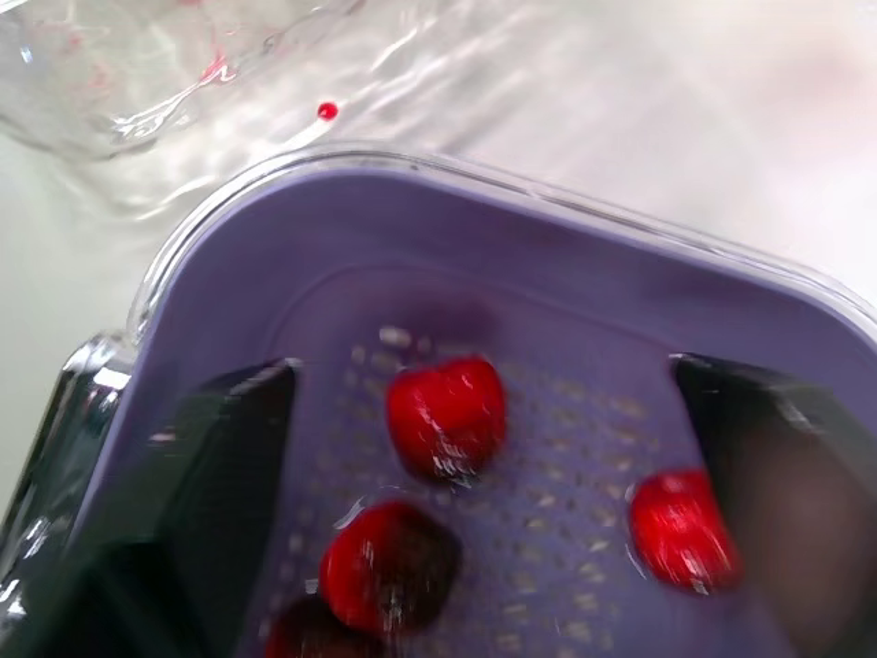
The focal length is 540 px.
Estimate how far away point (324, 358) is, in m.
0.153
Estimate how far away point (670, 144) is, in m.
0.177
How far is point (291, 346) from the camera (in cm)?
15.1
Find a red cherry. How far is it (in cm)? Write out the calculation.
Position in the image: (446, 411)
Edges: (389, 433), (505, 410)
Apparent size = √((505 - 389)² + (433 - 410)²) = 118 px
Actual size ≈ 3.1 cm
Depth = focal length · actual size / apparent size = 540 · 3.1 / 118 = 14.2 cm
